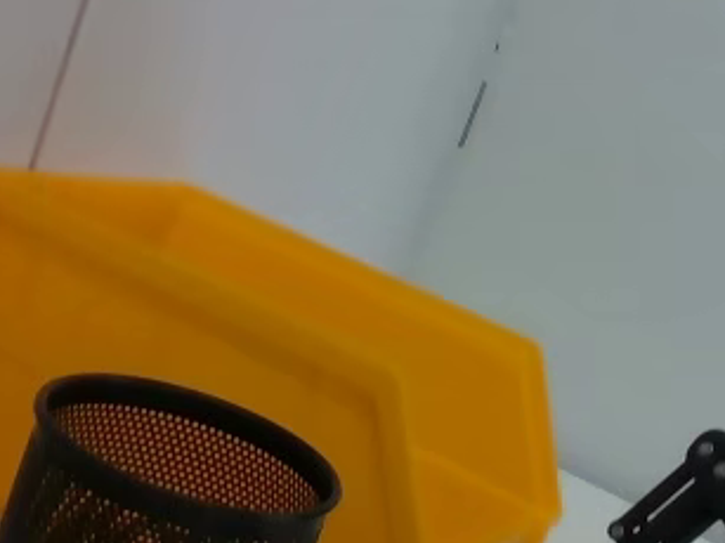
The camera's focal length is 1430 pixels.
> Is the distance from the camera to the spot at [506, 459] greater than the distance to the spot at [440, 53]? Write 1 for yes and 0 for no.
0
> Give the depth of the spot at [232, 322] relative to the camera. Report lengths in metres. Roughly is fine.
0.49 m or so.
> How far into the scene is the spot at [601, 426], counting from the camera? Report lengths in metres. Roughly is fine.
About 0.89 m.
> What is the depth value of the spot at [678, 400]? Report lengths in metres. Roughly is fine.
Looks like 0.87 m.
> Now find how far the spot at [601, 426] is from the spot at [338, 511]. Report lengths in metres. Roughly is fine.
Roughly 0.45 m in a straight line.
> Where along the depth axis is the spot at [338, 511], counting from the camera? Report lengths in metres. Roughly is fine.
The spot at [338, 511] sits about 0.47 m away.
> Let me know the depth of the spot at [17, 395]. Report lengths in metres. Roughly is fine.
About 0.53 m.
